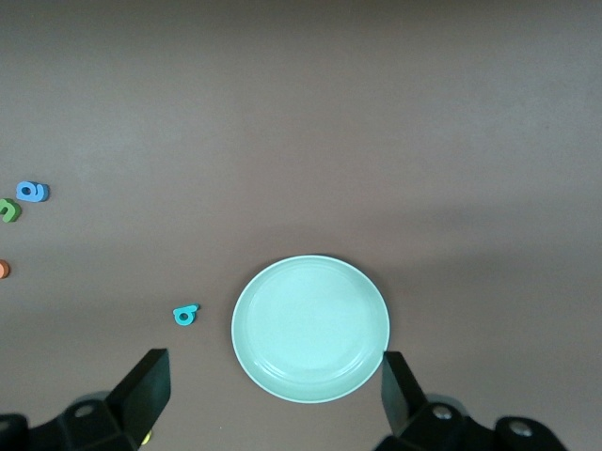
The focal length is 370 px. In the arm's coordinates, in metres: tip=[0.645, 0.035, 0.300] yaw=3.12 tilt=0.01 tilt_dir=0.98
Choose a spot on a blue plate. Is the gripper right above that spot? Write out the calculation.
Blue plate: pixel (310, 319)
Where the gripper would land: (294, 244)
Offset right in the image ≈ 0.020 m
Offset up in the image ≈ -0.102 m
Image right, in the arm's axes = (cos(yaw), sin(yaw)) = (cos(3.12), sin(3.12)) = (-1.000, 0.022)
Image up, in the arm's axes = (-sin(yaw), cos(yaw)) = (-0.022, -1.000)
Move = offset right × image right + offset up × image up = 0.020 × (-1.000, 0.022) + (-0.102) × (-0.022, -1.000) = (-0.018, 0.102) m
Target = tip + move = (0.645, 0.035) + (-0.018, 0.102) = (0.627, 0.137) m
Distance to move = √((-0.018)² + 0.102²) = 0.104 m
Lined up (within 0.02 m)? 0.104 ≥ 0.02, so no
